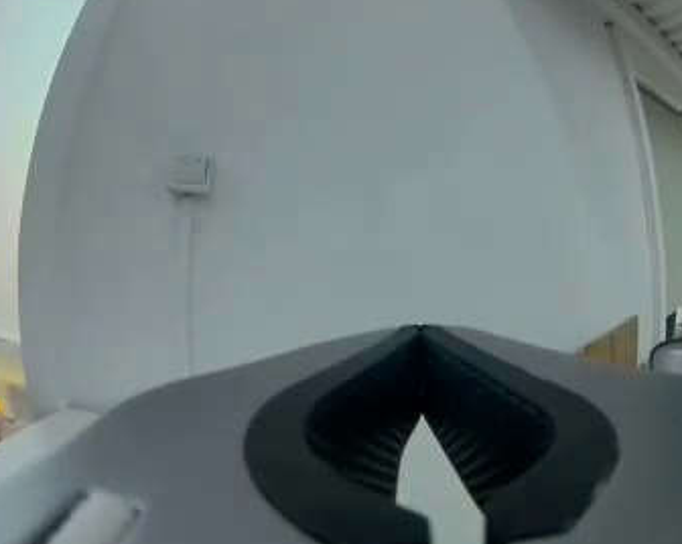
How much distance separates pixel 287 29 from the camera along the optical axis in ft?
2.012

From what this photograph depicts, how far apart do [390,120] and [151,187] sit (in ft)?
1.856

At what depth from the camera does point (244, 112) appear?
0.621 m

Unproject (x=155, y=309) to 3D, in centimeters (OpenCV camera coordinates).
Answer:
(-37.1, 8.9, 62.0)

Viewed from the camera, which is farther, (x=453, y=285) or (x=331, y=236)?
(x=453, y=285)

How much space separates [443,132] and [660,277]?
151.0cm

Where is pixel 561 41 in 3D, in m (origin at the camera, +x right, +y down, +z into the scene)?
(0.970, -1.009, 0.871)

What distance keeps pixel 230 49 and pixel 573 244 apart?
1.218 m

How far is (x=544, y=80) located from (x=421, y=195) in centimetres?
78.4

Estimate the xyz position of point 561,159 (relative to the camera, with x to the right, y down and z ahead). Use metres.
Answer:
(0.790, -0.375, 0.863)

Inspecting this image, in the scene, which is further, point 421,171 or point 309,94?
point 421,171

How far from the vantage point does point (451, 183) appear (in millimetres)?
750

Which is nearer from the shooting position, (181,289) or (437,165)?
(181,289)

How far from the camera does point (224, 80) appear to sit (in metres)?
0.600

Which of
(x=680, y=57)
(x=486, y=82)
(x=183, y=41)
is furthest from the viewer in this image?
(x=680, y=57)

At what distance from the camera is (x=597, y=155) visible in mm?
939

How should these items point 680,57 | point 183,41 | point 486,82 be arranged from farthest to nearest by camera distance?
point 680,57
point 486,82
point 183,41

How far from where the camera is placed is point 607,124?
3.188 ft

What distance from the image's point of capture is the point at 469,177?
762 mm

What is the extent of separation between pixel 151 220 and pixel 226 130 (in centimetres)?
23.9

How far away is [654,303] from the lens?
1.119 metres

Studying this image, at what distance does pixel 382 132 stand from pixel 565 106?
0.857 m

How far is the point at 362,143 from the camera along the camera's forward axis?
0.684 metres
